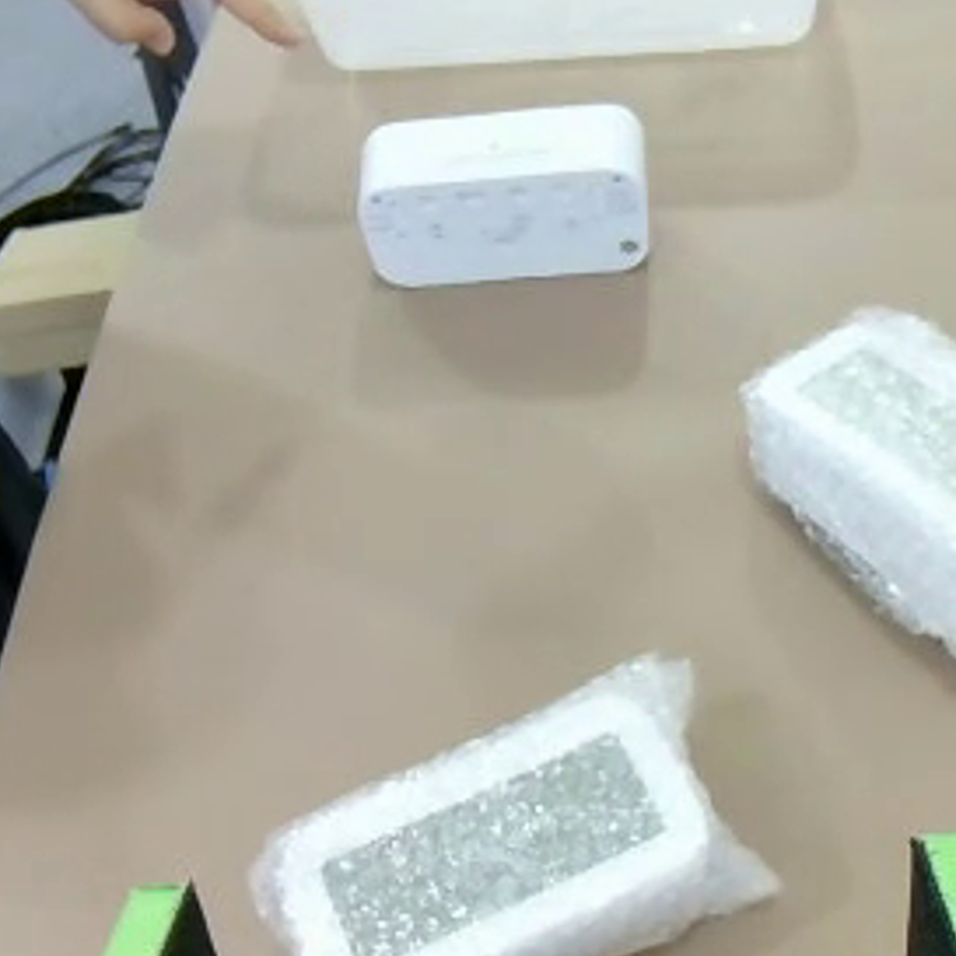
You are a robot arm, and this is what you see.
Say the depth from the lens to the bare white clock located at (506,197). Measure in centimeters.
56.9
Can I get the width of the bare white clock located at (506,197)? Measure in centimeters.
8.0
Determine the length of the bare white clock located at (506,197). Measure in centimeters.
13.5
